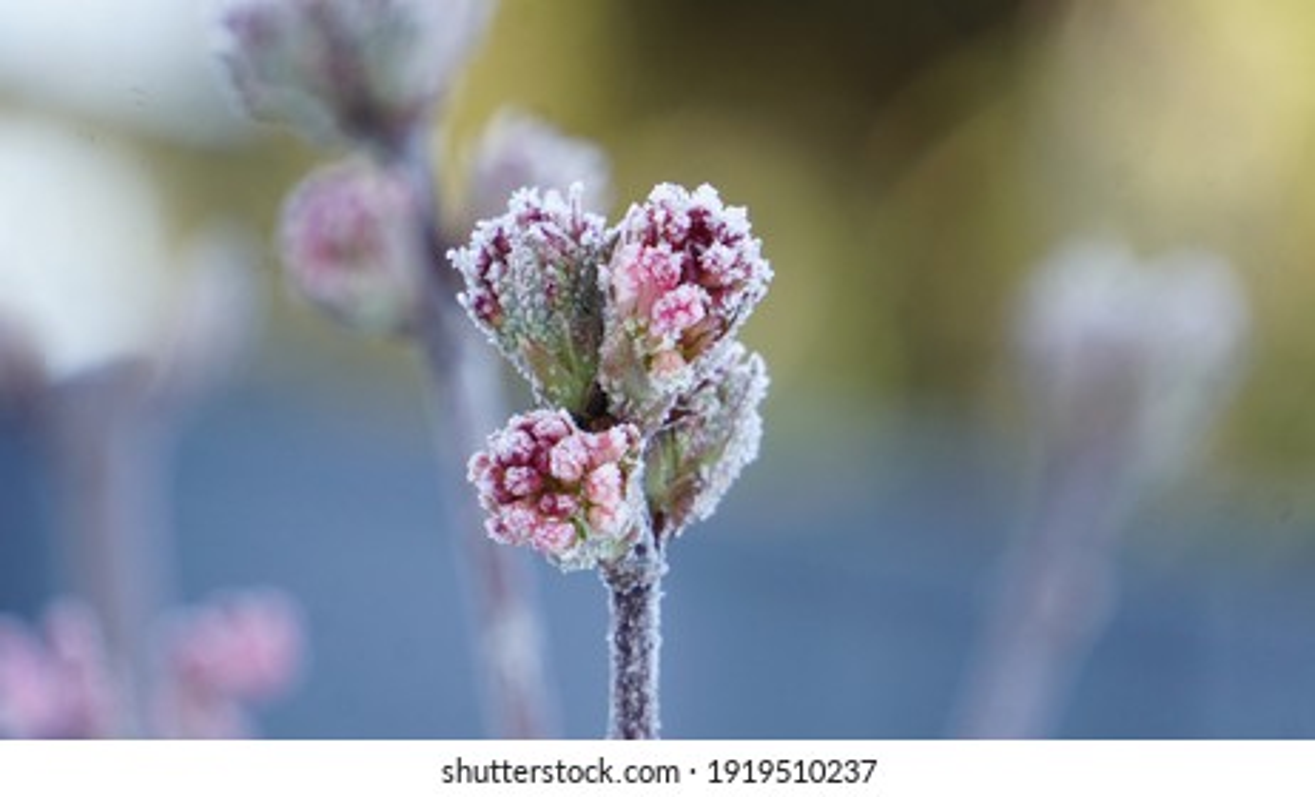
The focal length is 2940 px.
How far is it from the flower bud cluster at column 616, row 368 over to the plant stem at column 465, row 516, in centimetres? 5.3
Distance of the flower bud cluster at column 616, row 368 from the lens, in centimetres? 16.8
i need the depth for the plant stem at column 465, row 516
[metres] 0.218
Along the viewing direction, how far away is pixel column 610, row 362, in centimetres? 16.8
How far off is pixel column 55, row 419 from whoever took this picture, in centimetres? 23.9
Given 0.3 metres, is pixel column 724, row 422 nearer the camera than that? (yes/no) yes
